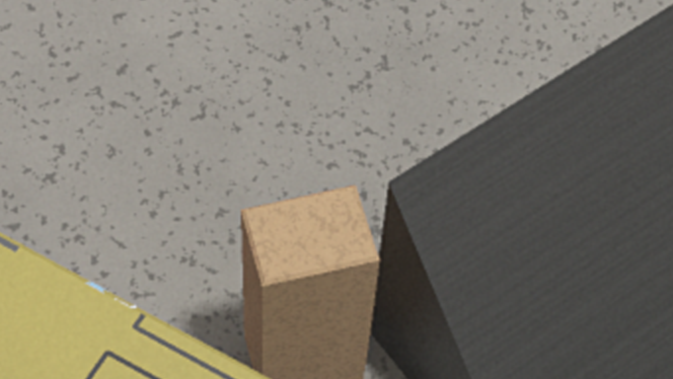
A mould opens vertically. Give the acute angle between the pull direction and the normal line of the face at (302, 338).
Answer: roughly 90°
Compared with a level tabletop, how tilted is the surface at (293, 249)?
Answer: roughly 0°
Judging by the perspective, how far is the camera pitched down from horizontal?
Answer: roughly 59°
